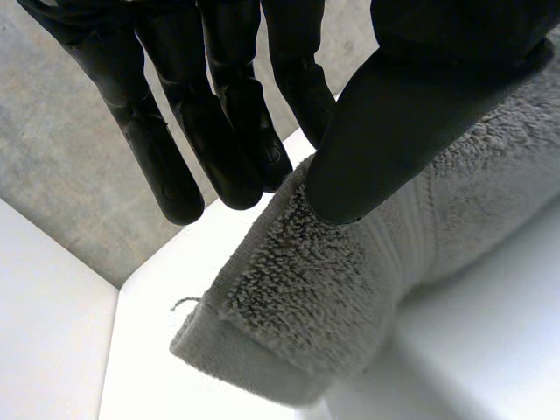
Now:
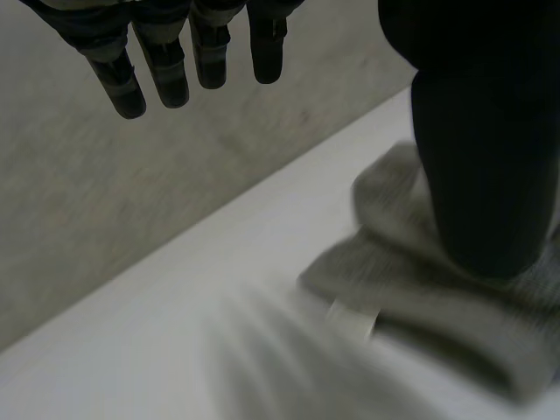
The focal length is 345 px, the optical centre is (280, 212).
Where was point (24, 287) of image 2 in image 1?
[143, 220]
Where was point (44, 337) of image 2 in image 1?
[167, 254]
